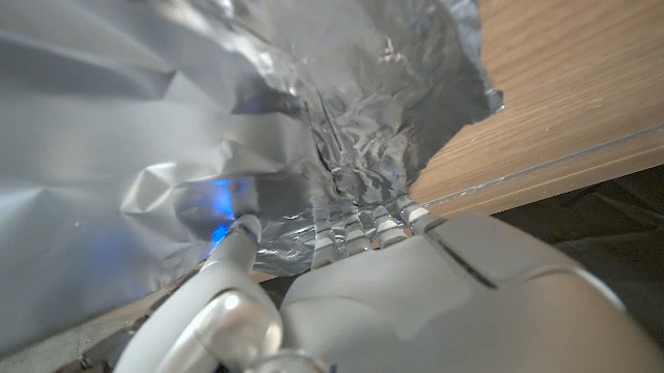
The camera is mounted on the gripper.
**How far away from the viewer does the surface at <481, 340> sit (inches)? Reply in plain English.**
The surface at <481, 340> is at a depth of 1.9 inches.

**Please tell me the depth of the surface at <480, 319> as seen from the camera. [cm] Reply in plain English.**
The z-distance from the camera to the surface at <480, 319> is 5.2 centimetres.

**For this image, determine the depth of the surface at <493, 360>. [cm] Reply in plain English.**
The surface at <493, 360> is at a depth of 4.6 centimetres.

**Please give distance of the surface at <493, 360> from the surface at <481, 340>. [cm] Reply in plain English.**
The surface at <493, 360> and the surface at <481, 340> are 0.3 centimetres apart.

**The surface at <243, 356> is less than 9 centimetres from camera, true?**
Yep

